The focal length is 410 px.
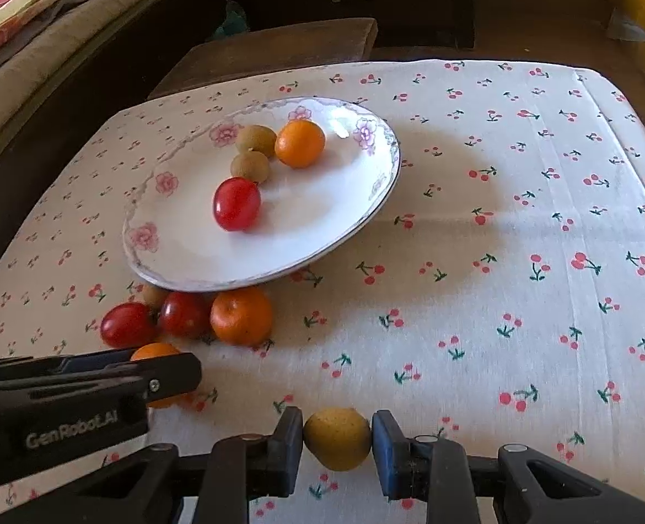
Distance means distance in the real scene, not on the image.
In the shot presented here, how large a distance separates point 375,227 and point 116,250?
19.6 centimetres

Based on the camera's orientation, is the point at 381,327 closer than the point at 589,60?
Yes

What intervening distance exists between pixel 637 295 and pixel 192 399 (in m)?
0.25

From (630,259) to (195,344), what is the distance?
0.851 ft

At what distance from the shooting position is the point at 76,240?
0.31 m

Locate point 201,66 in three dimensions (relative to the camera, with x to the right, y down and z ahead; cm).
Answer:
(-15.9, -26.4, 48.6)

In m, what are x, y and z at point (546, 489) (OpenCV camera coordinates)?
(0.048, 0.046, 0.067)

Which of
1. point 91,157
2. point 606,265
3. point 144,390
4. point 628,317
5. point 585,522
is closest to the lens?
point 585,522

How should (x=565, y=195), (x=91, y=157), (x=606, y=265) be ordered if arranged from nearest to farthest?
(x=606, y=265) → (x=565, y=195) → (x=91, y=157)

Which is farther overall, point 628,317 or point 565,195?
point 565,195

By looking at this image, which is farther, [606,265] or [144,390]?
[606,265]

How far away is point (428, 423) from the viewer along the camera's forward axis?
170 millimetres

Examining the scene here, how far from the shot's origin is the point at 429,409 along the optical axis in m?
0.17

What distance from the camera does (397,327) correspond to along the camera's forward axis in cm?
20.3

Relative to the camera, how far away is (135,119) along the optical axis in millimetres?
438

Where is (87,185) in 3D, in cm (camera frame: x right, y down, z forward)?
(-23.7, -8.5, 36.6)

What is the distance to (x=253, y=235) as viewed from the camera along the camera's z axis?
0.26 m

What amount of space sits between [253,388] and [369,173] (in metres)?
0.15

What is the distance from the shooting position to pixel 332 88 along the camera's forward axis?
0.36 metres

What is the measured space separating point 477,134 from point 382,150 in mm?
88

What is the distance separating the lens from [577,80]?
0.31 m

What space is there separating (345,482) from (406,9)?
0.97m

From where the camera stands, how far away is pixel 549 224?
219mm
